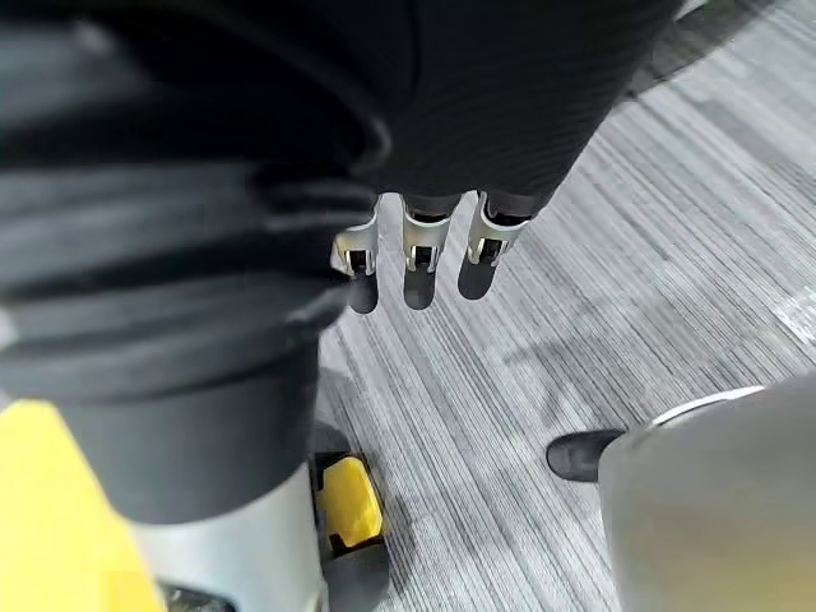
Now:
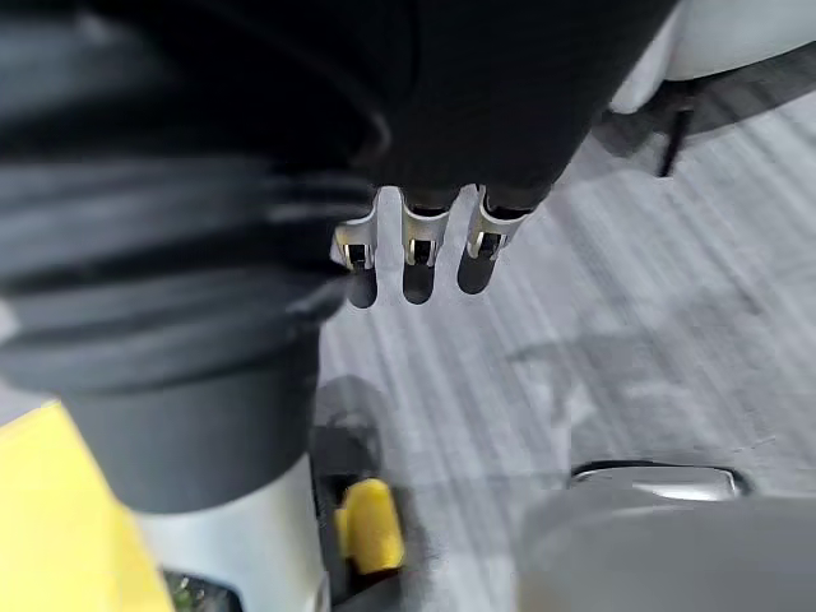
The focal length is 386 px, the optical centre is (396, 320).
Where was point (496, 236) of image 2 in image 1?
on the gripper
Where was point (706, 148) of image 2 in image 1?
[615, 118]
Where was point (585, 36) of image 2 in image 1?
on the gripper
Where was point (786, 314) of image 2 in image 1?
[697, 255]
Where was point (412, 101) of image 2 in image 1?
on the gripper
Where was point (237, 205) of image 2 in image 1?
on the gripper
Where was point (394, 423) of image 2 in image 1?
[365, 405]
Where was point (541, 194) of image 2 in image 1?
on the gripper
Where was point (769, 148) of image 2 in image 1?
[668, 111]
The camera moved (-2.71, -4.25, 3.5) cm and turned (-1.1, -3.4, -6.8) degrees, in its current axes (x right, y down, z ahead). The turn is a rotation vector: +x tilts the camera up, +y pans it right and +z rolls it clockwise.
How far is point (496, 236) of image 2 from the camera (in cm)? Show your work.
Match in image 1: it moves with the camera, so can't triangulate
Estimated depth: about 14.0 cm
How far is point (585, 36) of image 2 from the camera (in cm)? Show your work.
Match in image 1: it moves with the camera, so can't triangulate
Estimated depth: about 5.3 cm
